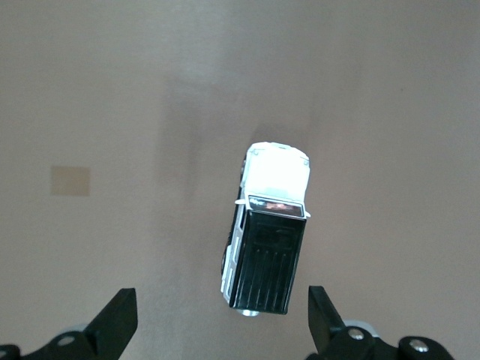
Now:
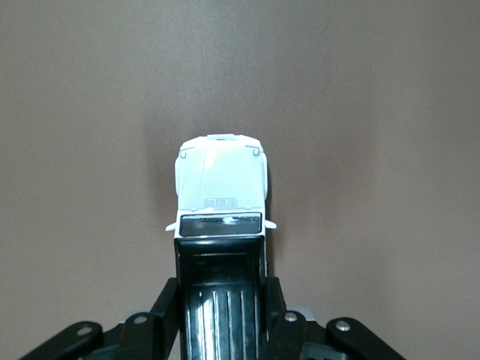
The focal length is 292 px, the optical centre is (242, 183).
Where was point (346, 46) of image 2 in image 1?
[336, 290]
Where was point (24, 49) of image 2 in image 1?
[110, 260]
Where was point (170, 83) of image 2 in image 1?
[213, 300]
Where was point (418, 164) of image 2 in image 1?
out of view
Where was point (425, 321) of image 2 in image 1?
out of view
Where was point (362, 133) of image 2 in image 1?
hidden
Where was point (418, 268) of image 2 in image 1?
out of view
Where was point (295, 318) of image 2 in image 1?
on the gripper
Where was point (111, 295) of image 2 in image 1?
out of view
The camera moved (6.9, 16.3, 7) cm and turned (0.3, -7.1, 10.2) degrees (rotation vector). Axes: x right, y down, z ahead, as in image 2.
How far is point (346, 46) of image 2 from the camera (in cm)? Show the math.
In image 1: (336, 290)
Lens distortion: small
With the camera's turn undone = (336, 290) rotated by (-0.3, 7.1, -10.2) degrees = (397, 275)
Parallax in y = 275 - 46 = 229 px
Pixels from centre = 275 - 183 = 92 px
Depth = (focal length * move down - pixels from centre * move ahead) / parallax = (292 * 16.3 - 92 * 7) / 229 = (4759.6 - 644) / 229 = 4115.6 / 229 = 18.0 cm
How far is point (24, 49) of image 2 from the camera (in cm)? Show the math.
In image 1: (110, 260)
Lens distortion: small
With the camera's turn undone = (110, 260) rotated by (-0.3, 7.1, -10.2) degrees = (166, 276)
Parallax in y = 276 - 49 = 227 px
Pixels from centre = 276 - 183 = 93 px
Depth = (focal length * move down - pixels from centre * move ahead) / parallax = (292 * 16.3 - 93 * 7) / 227 = (4759.6 - 651) / 227 = 4108.6 / 227 = 18.1 cm
